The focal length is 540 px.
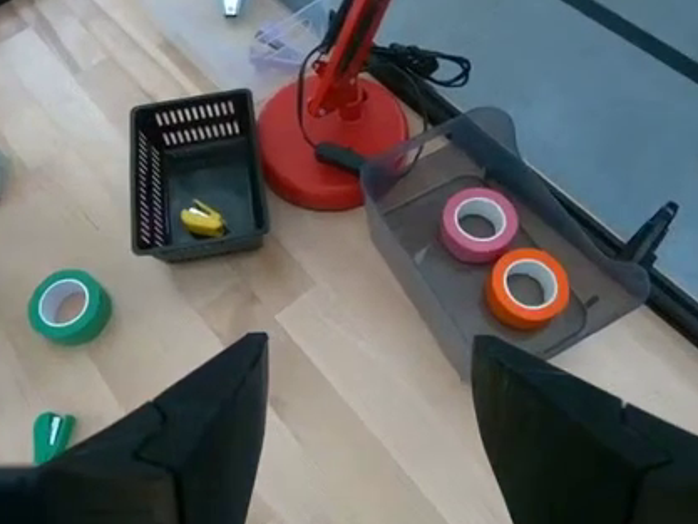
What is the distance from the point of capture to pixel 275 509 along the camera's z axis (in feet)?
1.304

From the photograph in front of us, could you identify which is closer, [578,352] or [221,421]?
[221,421]

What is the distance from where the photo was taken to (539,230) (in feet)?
1.585

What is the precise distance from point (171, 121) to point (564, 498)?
506 millimetres

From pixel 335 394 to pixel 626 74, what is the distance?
1.658 meters

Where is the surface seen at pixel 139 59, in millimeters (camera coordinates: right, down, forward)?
(-232, -225, 593)

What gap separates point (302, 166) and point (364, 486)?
274mm

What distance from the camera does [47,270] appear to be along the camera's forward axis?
0.483 metres

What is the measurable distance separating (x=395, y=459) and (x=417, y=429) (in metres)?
0.028

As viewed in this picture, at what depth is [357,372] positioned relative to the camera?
0.441m

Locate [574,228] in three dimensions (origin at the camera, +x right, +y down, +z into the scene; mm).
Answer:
(182, -27, 447)

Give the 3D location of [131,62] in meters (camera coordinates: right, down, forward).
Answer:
(-0.242, -0.221, 0.592)

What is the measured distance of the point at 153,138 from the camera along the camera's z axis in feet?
1.690

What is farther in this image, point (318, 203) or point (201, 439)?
point (318, 203)

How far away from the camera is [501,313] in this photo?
0.446 metres

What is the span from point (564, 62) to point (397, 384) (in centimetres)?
158.7

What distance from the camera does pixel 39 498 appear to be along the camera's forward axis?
0.109 feet

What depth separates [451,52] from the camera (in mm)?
1730

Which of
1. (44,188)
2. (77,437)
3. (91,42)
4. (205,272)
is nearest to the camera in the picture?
(77,437)

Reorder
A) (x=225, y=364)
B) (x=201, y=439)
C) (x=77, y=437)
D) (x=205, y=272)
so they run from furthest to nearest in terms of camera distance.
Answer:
1. (x=205, y=272)
2. (x=77, y=437)
3. (x=225, y=364)
4. (x=201, y=439)

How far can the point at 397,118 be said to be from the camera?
518 millimetres

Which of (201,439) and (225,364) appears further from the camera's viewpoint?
(225,364)

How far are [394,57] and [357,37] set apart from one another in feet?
0.359
